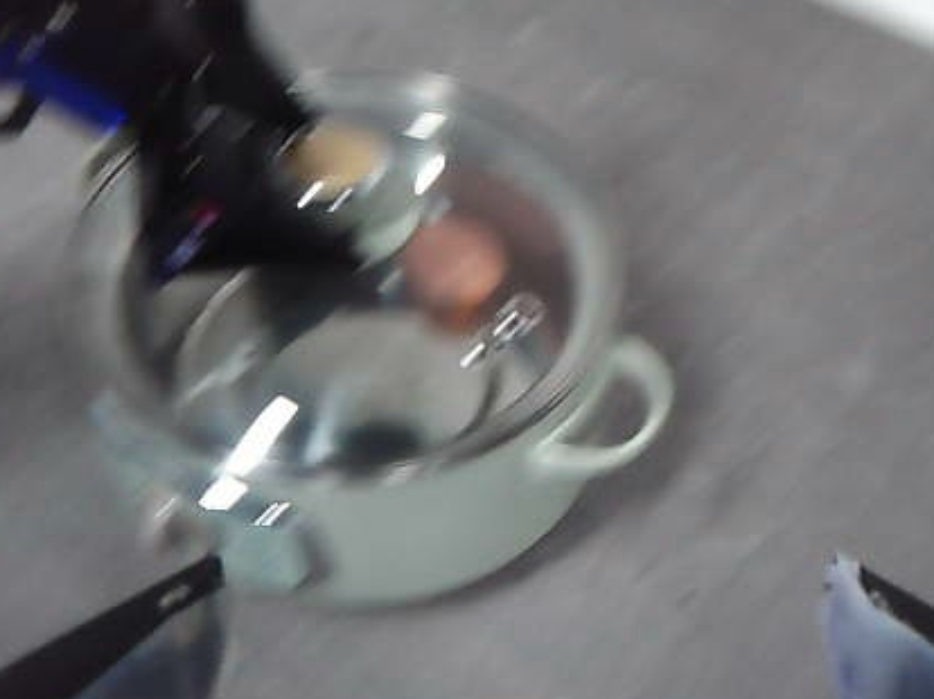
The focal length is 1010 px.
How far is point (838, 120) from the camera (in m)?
0.725
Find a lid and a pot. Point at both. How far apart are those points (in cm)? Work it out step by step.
Lid: pixel (411, 361), depth ≈ 53.3 cm
Pot: pixel (366, 436), depth ≈ 51.1 cm
Offset across the image ≈ 4.3 cm
Depth offset = 53.3 - 51.1 = 2.2 cm
Total distance = √(offset across the image² + depth offset²) = √(4.3² + 2.2²) = 4.8 cm
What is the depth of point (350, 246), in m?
0.412
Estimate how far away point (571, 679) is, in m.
0.482
